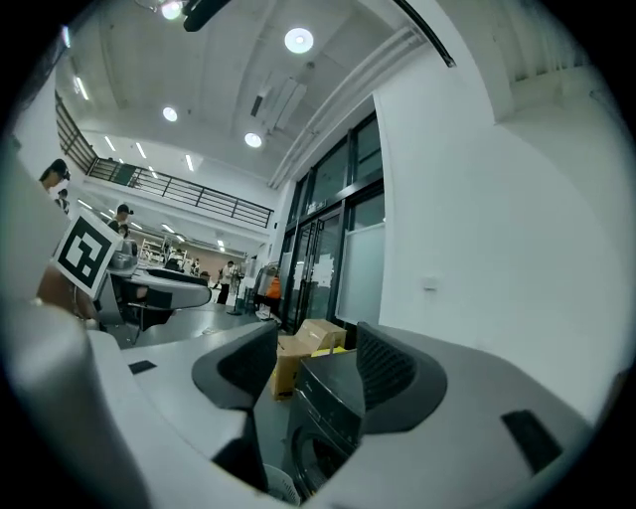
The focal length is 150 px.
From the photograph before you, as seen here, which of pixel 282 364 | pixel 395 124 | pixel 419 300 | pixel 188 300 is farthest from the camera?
pixel 395 124

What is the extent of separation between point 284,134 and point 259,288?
13.671 feet

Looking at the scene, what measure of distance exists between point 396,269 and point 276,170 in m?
4.562

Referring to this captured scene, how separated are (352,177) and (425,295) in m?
2.157

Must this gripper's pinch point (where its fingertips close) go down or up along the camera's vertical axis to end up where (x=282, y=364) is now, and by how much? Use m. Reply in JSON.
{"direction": "down", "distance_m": 0.926}

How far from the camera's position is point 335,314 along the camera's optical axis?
1908 millimetres

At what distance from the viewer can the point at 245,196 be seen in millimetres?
4538

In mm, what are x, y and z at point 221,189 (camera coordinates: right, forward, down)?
(-3106, 4130, -1970)

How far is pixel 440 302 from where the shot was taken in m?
0.762

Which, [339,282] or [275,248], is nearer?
[339,282]

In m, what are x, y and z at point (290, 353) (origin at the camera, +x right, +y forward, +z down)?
(-0.244, 1.182, 0.924)

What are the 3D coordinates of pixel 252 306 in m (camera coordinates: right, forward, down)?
(-1.819, 3.863, 1.571)

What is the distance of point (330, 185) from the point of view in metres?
2.955

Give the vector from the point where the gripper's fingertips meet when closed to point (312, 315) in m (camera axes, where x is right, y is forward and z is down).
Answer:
(-0.081, 2.243, 1.017)

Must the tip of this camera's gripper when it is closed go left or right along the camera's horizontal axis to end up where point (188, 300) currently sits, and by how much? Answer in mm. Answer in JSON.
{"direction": "left", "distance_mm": 139}

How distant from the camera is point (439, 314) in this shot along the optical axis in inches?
29.40

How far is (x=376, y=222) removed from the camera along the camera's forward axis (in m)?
1.811

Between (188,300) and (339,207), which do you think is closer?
(188,300)

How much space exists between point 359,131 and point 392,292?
3.188 metres

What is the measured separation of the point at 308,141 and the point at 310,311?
3905 millimetres

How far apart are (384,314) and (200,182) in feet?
18.720

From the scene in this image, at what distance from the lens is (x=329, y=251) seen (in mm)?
2370

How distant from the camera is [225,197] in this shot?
4189mm

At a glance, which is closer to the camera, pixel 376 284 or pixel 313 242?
pixel 376 284

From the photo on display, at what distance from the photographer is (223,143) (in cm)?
360.0

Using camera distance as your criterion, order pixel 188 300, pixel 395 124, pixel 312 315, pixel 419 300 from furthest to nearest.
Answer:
pixel 312 315 → pixel 395 124 → pixel 419 300 → pixel 188 300

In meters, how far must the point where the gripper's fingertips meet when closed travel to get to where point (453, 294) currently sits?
1.049
